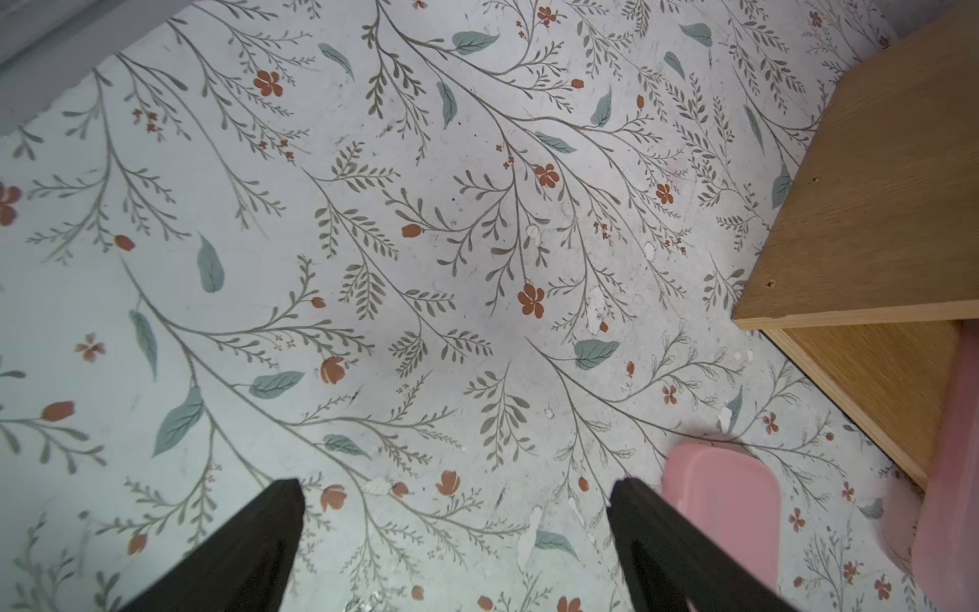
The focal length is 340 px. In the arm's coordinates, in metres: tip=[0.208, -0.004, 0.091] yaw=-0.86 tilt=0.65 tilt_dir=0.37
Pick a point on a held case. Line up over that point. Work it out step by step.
Held case: pixel (725, 509)
Spot straight below the gripper: (426, 430)
Offset right in the picture ≈ 0.185 m
Offset up in the picture ≈ -0.053 m
Picture right, in the arm's axes = (cos(yaw), sin(yaw)) = (cos(-0.86), sin(-0.86)) = (0.652, -0.758)
Picture up, in the arm's axes = (-sin(yaw), cos(yaw)) = (0.758, 0.652)
Move = offset right × picture right + offset up × picture up = 0.185 × (0.652, -0.758) + (-0.053) × (0.758, 0.652) = (0.080, -0.175) m
Target = tip + move = (0.208, -0.004) + (0.080, -0.175) = (0.288, -0.179) m
Length of the move = √(0.080² + (-0.175)²) = 0.192 m
Already lined up (within 0.02 m)? 0.192 ≥ 0.02, so no
